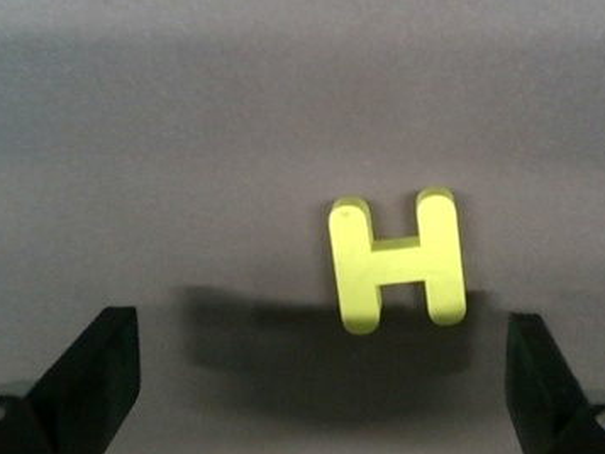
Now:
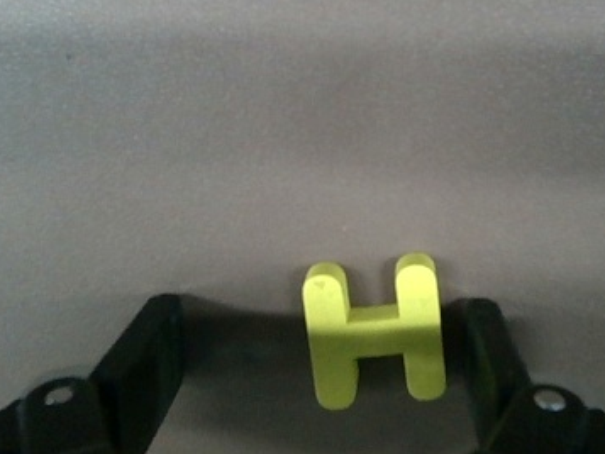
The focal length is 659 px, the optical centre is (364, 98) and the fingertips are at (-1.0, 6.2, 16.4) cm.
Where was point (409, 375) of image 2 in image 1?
[430, 301]
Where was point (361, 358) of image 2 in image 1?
[384, 285]
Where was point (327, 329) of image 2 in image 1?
[352, 257]
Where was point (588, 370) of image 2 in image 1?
[602, 300]
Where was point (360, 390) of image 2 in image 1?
[382, 319]
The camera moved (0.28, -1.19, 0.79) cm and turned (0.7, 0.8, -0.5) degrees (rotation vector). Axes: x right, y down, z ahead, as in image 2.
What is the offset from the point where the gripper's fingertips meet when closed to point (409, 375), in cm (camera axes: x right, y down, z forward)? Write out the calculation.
Same point in image 1: (430, 301)
Lens distortion: small
Without the rotation = (430, 301) rotated by (-0.7, -0.8, 0.5) degrees = (419, 310)
Disparity in y = 310 - 375 = -65 px
Pixels from centre = 310 - 98 = 212 px
Depth = (focal length × move down - pixels from centre × move ahead) / disparity = (659 × (-1.19) - 212 × 0.79) / (-65) = (-784.21 - 167.48) / (-65) = -951.69 / (-65) = 14.6 cm
Right of the camera = (x - centre x) × depth / focal length = (409 - 364) × 14.6 / 659 = 1.0 cm
Down from the camera = (y - centre y) × depth / focal length = (375 - 98) × 14.6 / 659 = 6.1 cm
Offset = (right, down, depth) - fingertips = (1.0, 6.1, 14.6) - (-1.0, 6.2, 16.4) = (2.0, -0.1, -1.8) cm
Between the fingers? maybe
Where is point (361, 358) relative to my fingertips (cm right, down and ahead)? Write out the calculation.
Same point in image 1: (384, 285)
Lens distortion: small
Without the rotation = (384, 285) rotated by (-0.7, -0.8, 0.5) degrees = (373, 294)
Disparity in y = 294 - 358 = -64 px
Pixels from centre = 294 - 98 = 196 px
Depth = (focal length × move down - pixels from centre × move ahead) / disparity = (659 × (-1.19) - 196 × 0.79) / (-64) = (-784.21 - 154.84) / (-64) = -939.05 / (-64) = 14.7 cm
Right of the camera = (x - centre x) × depth / focal length = (361 - 364) × 14.7 / 659 = -0.1 cm
Down from the camera = (y - centre y) × depth / focal length = (358 - 98) × 14.7 / 659 = 5.8 cm
Offset = (right, down, depth) - fingertips = (-0.1, 5.8, 14.7) - (-1.0, 6.2, 16.4) = (0.9, -0.4, -1.7) cm
Between the fingers? yes
